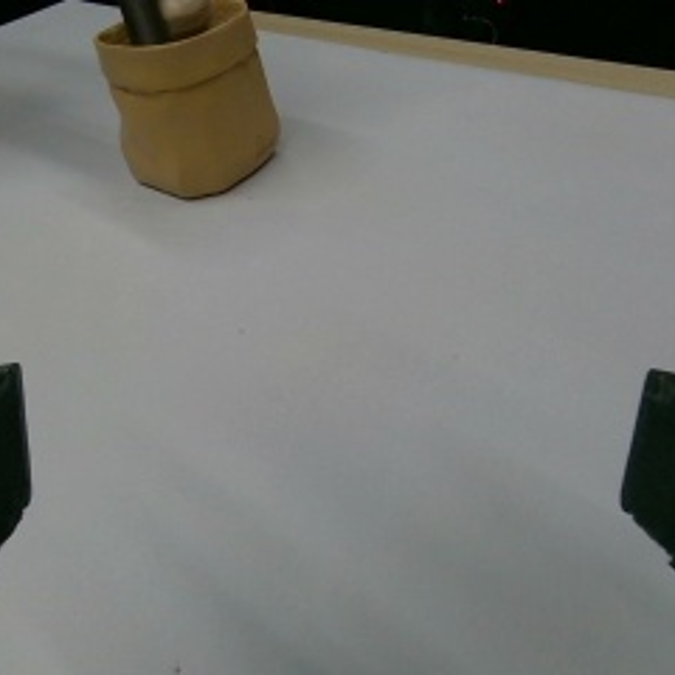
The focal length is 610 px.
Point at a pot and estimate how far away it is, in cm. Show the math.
Position in the image: (189, 99)
Endpoints: (123, 120), (264, 83)
Span in the image = sqrt((264 - 123)^2 + (120 - 83)^2) = 146 px
True span ≈ 7.4 cm
Distance from the camera = focal length * true span / span in the image = 610 * 7.4 / 146 = 30.9 cm
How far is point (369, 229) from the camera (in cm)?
27.6
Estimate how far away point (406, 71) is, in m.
0.400
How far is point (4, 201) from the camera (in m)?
0.345
